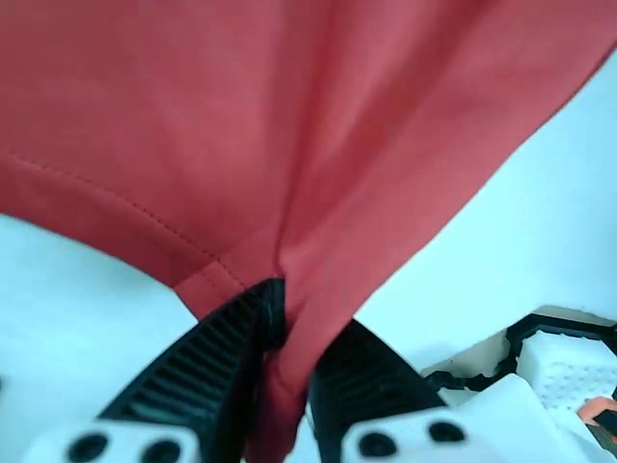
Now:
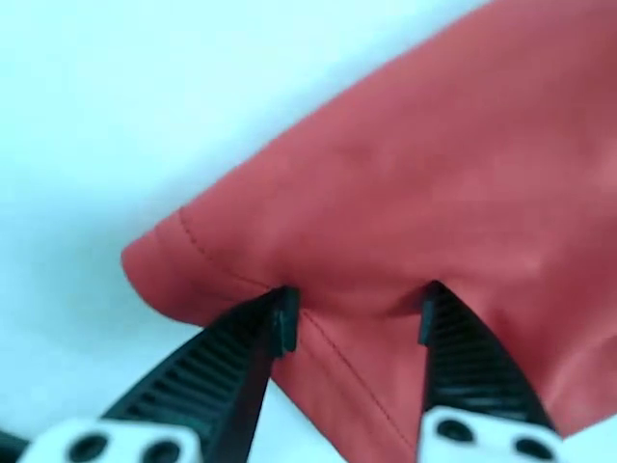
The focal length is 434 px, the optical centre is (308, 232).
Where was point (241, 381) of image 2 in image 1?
on the gripper
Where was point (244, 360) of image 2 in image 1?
on the gripper
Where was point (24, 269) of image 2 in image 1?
out of view
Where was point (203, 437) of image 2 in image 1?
on the gripper
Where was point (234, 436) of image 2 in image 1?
on the gripper
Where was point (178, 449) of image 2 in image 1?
on the gripper
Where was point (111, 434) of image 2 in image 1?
on the gripper
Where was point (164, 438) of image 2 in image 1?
on the gripper
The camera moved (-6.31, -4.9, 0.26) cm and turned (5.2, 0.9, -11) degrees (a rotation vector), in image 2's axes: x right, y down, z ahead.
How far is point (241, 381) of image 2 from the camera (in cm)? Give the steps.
In image 1: it moves with the camera, so can't triangulate
Depth ~ 9.1 cm
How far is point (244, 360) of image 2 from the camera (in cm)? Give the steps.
In image 1: it moves with the camera, so can't triangulate
Depth ~ 9.8 cm
